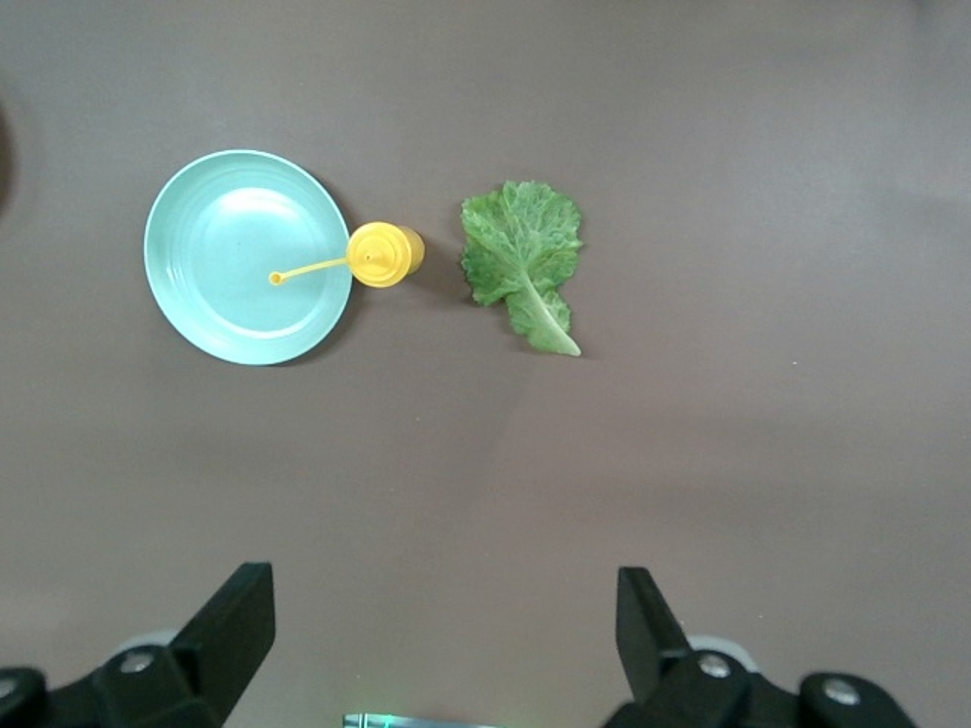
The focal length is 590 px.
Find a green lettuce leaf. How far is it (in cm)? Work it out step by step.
Pixel: (524, 243)
Edge pixels: (521, 182), (521, 334)
Size in the image = 334 - 182 = 152 px
Physical size: about 14.1 cm
Depth = focal length * physical size / size in the image = 590 * 14.1 / 152 = 54.7 cm
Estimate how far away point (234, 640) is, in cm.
12.7
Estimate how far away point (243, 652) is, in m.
0.132
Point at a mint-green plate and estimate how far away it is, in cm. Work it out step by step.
Pixel: (240, 216)
Edge pixels: (248, 150), (248, 363)
Size in the image = 363 - 150 = 213 px
Physical size: about 19.9 cm
Depth = focal length * physical size / size in the image = 590 * 19.9 / 213 = 55.1 cm
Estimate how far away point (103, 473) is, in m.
0.620
